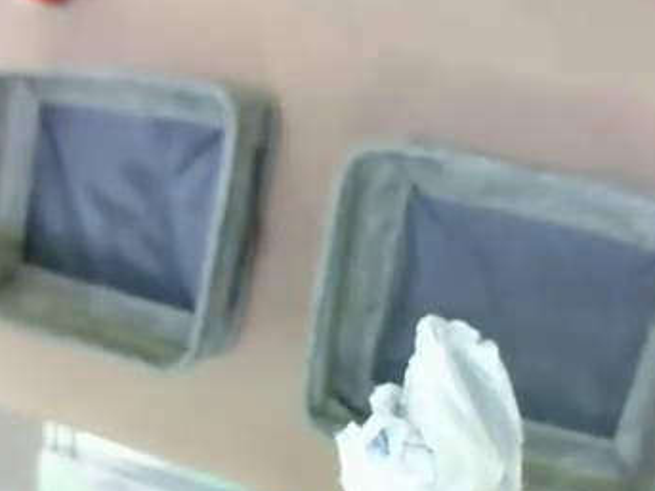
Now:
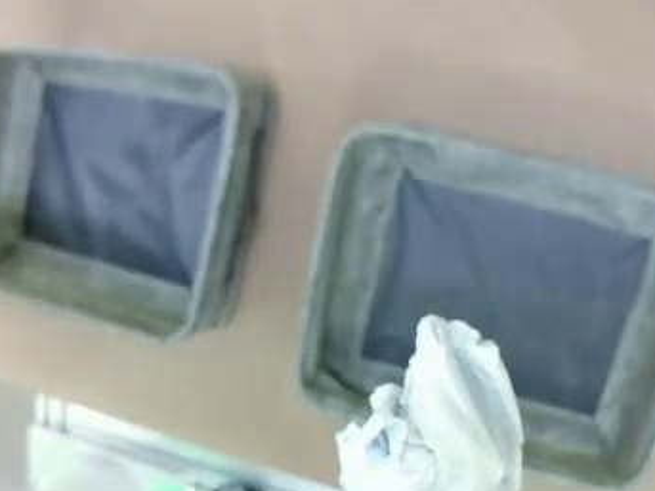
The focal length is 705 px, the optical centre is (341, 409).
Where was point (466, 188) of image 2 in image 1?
[477, 204]
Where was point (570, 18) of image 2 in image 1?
[581, 23]
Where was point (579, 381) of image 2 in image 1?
[598, 406]
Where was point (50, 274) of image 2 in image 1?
[51, 299]
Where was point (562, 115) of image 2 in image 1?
[575, 126]
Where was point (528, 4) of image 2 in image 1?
[536, 10]
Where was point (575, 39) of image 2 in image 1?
[587, 45]
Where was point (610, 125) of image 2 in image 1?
[626, 135]
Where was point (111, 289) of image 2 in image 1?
[113, 315]
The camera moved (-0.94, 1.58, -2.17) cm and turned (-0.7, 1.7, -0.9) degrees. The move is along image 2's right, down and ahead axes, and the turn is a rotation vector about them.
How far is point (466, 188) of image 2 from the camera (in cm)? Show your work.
Same point in image 1: (477, 204)
Lens distortion: too large to triangulate
Depth by eye ≈ 53.3 cm
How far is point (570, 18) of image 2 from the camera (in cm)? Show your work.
Same point in image 1: (581, 23)
Lens distortion: too large to triangulate
Depth by eye ≈ 47.4 cm
